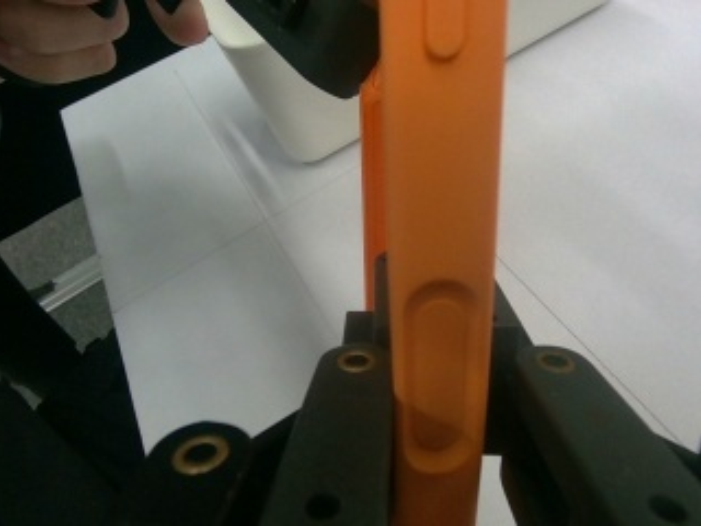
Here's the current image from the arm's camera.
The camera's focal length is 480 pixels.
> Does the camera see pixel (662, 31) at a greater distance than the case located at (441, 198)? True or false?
True.
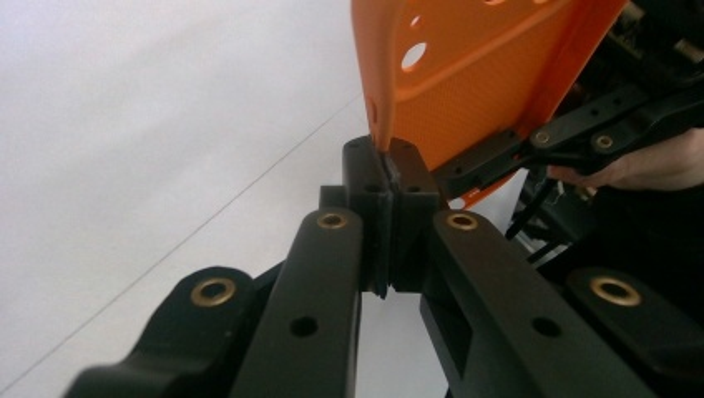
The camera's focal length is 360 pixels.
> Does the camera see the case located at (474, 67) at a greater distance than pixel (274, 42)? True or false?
False.
